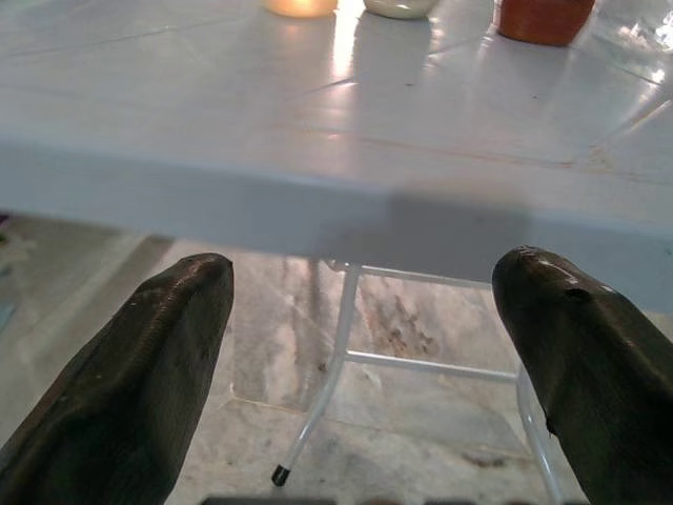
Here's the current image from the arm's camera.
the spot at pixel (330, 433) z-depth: 858 millimeters
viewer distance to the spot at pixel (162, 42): 249 millimeters
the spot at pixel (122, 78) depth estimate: 210 millimeters
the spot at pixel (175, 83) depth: 209 millimeters
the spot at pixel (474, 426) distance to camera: 881 millimeters
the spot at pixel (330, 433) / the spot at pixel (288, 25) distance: 776 millimeters
